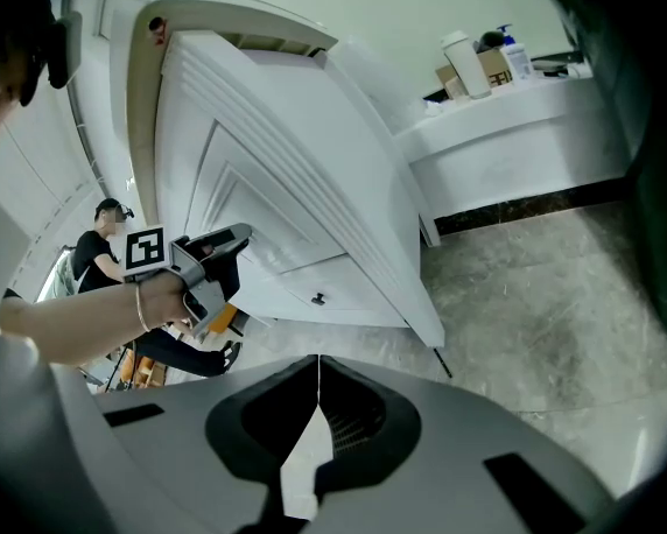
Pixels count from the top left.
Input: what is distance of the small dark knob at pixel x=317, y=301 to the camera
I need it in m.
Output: 0.387 m.
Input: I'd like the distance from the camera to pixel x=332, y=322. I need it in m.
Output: 0.549 m.
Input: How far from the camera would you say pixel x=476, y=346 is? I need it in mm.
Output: 383 mm.
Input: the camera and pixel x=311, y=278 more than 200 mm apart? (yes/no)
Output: Yes.
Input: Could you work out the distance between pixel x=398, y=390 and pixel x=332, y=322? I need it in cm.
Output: 49.9 cm.
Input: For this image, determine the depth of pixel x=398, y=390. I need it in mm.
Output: 66 mm.
